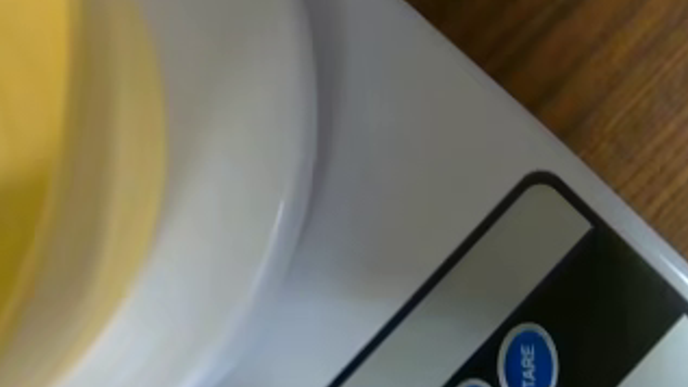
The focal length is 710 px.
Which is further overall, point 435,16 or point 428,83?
point 435,16

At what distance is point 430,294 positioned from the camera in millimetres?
127

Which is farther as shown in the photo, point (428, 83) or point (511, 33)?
point (511, 33)

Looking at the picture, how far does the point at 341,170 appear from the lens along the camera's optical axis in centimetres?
13.3

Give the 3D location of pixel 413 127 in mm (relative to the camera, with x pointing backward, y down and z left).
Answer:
(-133, -12, -13)

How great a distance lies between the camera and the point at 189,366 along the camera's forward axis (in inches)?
4.90

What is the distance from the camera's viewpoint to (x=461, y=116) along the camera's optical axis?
131 millimetres

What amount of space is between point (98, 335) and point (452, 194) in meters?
0.065

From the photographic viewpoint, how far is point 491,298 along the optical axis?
0.126 meters

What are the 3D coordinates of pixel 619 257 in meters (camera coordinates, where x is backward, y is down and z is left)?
(-0.123, 0.012, -0.051)

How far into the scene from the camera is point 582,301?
123 mm

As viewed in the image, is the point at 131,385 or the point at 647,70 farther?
the point at 647,70

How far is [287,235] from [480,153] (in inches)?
1.50

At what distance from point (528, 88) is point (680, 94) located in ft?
0.107

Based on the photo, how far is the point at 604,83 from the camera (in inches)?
5.85

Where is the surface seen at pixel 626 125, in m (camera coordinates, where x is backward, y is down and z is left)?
(-0.146, -0.015, -0.060)

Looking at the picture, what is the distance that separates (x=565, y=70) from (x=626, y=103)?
15mm

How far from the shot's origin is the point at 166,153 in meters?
0.122

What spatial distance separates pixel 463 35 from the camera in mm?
157

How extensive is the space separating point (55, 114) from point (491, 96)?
75 millimetres

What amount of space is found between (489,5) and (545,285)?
0.218 ft
